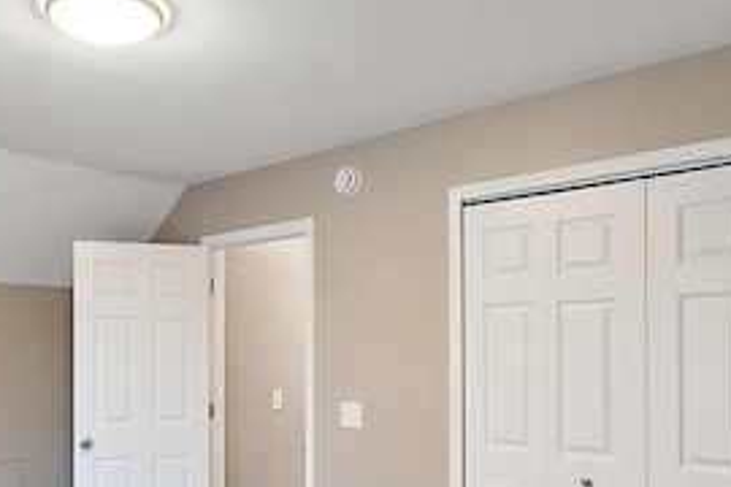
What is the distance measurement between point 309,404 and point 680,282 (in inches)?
68.9

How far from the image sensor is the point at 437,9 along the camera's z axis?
2.34 m

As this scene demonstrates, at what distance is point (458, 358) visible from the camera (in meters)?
3.15

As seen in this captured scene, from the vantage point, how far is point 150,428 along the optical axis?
3.93m

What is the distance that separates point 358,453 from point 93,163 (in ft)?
6.87

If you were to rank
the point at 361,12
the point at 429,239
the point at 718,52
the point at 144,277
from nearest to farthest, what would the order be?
the point at 361,12
the point at 718,52
the point at 429,239
the point at 144,277

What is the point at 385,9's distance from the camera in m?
2.32

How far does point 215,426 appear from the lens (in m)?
4.14

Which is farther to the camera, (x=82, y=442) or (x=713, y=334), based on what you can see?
(x=82, y=442)

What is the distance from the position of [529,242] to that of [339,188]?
994 mm

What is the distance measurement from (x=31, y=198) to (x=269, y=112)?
162 cm

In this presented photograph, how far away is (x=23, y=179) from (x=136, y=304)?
35.2 inches

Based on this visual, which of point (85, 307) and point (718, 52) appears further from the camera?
point (85, 307)

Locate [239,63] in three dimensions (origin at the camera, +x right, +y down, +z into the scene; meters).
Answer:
(-0.46, -0.62, 2.68)

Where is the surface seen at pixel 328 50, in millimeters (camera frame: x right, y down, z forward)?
(-143, -631, 2592)

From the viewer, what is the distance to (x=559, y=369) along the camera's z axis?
292 cm

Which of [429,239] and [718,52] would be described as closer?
[718,52]

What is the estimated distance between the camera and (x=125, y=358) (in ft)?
12.9

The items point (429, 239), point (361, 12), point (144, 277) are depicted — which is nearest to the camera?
point (361, 12)

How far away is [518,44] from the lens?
103 inches

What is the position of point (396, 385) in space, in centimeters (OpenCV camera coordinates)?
(13, 66, 332)

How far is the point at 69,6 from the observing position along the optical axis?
6.87ft

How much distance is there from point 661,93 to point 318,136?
143 cm
